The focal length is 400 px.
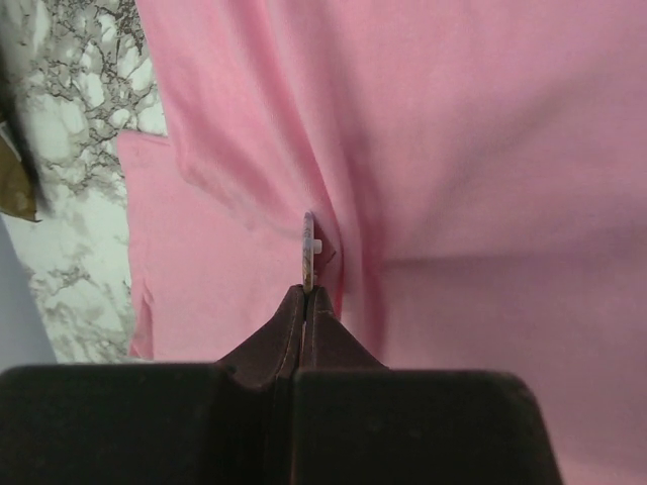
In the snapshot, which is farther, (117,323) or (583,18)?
(117,323)

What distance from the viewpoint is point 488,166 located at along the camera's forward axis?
0.132 m

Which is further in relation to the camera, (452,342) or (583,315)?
(452,342)

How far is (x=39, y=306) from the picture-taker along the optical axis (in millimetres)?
470

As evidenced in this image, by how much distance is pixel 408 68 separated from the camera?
0.138 m

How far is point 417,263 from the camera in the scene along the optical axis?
0.158 meters

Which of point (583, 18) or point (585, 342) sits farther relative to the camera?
point (585, 342)

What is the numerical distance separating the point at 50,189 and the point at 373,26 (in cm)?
34.0

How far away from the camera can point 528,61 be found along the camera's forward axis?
0.385 feet

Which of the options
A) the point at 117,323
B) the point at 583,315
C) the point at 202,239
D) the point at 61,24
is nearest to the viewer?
the point at 583,315

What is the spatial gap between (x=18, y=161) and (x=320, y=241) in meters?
0.330

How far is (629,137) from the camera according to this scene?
109 millimetres

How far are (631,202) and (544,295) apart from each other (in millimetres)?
38

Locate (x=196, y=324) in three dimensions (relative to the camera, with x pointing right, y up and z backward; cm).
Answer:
(-8.4, -5.0, -25.7)

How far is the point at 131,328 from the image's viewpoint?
0.337m

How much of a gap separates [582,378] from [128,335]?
336 mm

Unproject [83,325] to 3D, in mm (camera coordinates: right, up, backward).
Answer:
(-249, -81, -403)

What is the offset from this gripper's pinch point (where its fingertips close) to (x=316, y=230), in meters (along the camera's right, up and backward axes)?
(0.003, 0.025, -0.012)

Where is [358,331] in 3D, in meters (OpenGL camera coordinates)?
(0.014, -0.038, -0.176)

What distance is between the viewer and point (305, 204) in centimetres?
17.1

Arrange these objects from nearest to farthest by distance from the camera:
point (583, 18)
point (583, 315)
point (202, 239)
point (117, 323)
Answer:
point (583, 18), point (583, 315), point (202, 239), point (117, 323)

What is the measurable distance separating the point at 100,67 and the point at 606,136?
0.908ft

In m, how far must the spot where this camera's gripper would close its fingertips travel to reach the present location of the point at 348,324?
0.035

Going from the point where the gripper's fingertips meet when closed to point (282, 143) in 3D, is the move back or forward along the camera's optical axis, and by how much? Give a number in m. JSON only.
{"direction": "forward", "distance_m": 0.021}

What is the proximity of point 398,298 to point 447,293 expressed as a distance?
0.022 m

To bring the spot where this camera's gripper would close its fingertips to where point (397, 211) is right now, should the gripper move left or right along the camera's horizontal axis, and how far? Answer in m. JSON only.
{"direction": "right", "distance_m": 0.035}

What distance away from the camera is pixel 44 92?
30.4 cm
